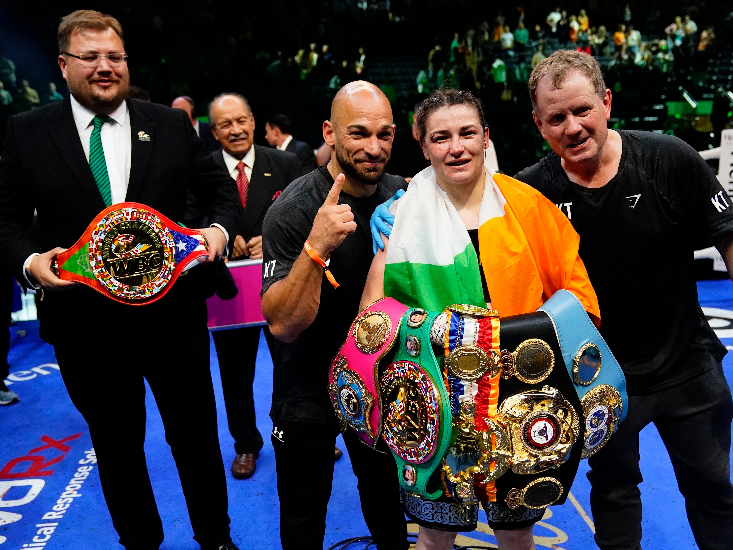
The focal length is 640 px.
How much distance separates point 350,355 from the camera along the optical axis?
142 cm

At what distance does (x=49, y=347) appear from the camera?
16.4 ft

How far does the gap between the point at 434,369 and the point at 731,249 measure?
0.90 metres

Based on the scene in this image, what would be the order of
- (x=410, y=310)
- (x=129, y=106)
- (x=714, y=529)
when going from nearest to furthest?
(x=410, y=310)
(x=714, y=529)
(x=129, y=106)

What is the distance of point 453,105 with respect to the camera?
4.85 ft

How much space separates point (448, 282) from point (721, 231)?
738 millimetres

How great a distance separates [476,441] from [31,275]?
1.31 meters

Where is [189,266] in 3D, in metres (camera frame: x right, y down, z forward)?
(-0.52, -0.03, 1.88)

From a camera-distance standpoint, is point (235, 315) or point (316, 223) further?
point (235, 315)

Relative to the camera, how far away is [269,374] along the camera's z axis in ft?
13.2

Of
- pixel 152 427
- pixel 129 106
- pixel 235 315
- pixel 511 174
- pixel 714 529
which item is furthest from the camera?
pixel 511 174

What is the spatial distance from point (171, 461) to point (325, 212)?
1.97 metres

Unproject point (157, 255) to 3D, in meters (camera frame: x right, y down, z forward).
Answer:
(-0.60, -0.06, 1.83)

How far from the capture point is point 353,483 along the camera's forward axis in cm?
266

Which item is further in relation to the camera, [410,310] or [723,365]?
[723,365]

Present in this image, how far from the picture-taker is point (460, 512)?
4.73 ft

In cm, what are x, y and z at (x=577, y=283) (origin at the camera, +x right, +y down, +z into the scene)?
(48, 2, 145)

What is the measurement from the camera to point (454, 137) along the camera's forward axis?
1460 mm

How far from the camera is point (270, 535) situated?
2.31 m

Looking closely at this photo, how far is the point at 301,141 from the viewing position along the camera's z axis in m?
5.49

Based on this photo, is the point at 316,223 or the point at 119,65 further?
the point at 119,65

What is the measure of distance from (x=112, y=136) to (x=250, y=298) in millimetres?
920

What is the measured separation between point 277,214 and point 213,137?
10.0ft
